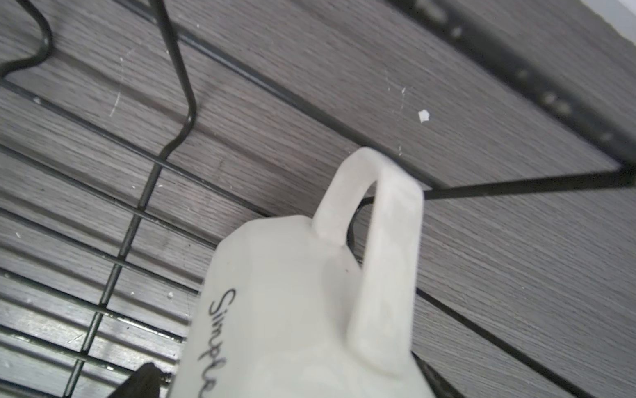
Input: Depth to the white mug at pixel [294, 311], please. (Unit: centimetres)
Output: ~6.8 centimetres.
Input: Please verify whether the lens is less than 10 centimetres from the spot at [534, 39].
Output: No.
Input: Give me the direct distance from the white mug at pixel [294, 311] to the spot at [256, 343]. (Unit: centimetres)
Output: ~1.2 centimetres.
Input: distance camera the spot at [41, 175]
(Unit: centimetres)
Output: ~13.3 centimetres.
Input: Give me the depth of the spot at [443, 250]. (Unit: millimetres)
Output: ~199 millimetres.
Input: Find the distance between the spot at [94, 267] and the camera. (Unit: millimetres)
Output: ~142 millimetres.
